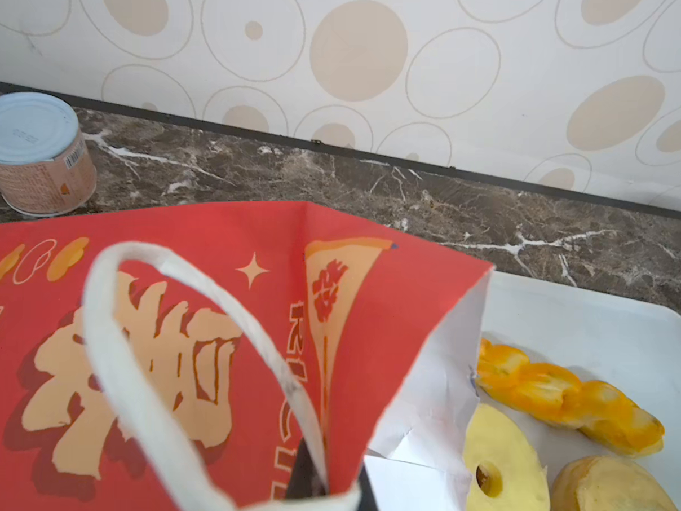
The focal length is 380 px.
Find the distance between the spot at (540, 287) and the camera. Answer in mm. No need to be exact. Digits only. 420
How far is the spot at (548, 289) from where the picture was taken in mm? No need to be exact. Digits only. 421
The spot at (0, 399) is it farther from camera than the spot at (297, 8)? Reply YES or NO. NO
i need the depth for the spot at (551, 418)
Answer in mm. No need to be exact. Digits only. 336
Say the depth of the spot at (259, 160). Answer in mm. No need to be exact. Digits only. 416
Tell me the distance from the viewpoint to the spot at (544, 260). Answer in mm. No need to be exact. Digits only. 457
Say how far the spot at (548, 289) is from the spot at (259, 160). Answer in mm. No need to be exact. Digits only. 343
